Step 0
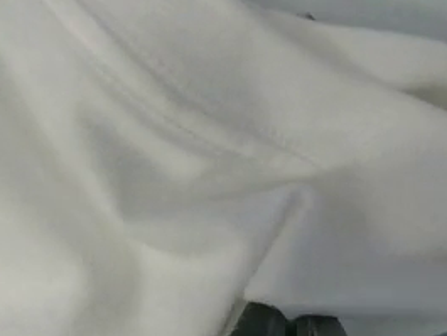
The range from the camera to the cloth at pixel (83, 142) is 0.16m.
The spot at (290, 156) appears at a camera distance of 0.15m.
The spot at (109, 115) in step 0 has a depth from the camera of 0.16m.
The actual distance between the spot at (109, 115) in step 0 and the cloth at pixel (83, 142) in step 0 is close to 0.01m.
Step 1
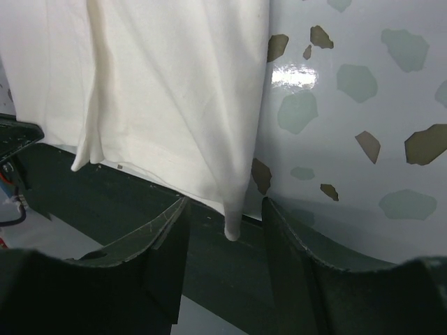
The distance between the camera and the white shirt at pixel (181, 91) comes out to 0.13m.
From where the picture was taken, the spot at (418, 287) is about 0.03m away.
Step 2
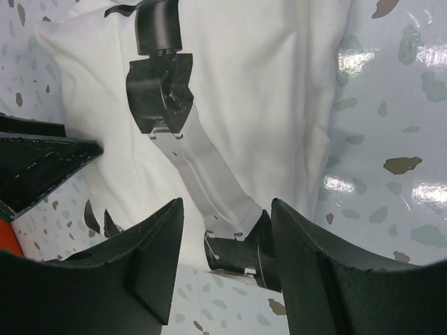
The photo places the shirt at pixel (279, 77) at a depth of 0.16m.
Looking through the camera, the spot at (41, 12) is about 0.27m away.
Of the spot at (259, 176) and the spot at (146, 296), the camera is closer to the spot at (146, 296).
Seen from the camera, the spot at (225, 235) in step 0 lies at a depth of 0.15m.
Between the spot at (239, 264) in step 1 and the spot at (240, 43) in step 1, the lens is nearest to the spot at (240, 43) in step 1.
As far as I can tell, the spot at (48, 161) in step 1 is 0.30m from the camera.
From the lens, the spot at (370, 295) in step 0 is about 0.14m away.
